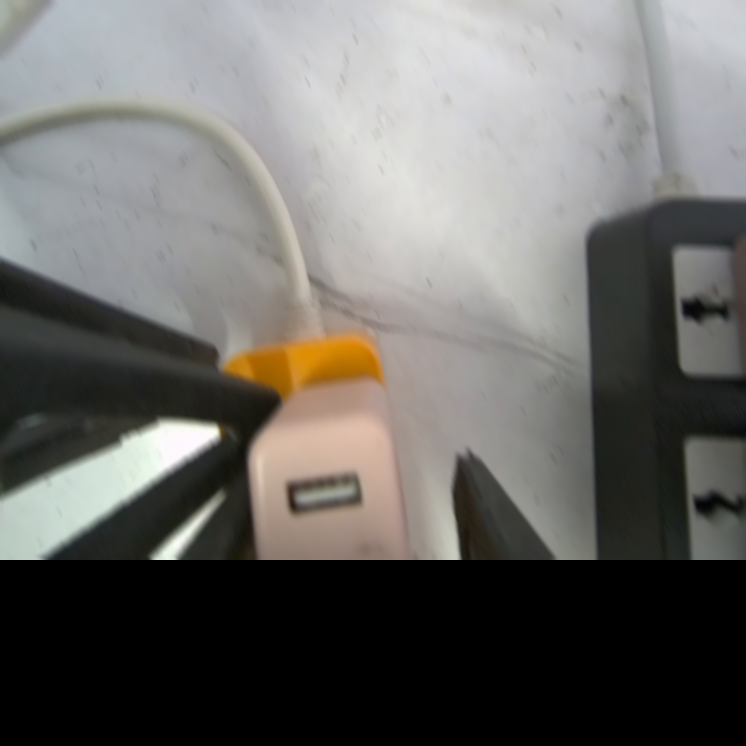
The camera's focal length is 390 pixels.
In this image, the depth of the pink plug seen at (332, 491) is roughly 6.6 centimeters.
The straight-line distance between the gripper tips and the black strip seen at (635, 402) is 8.7 centimeters.
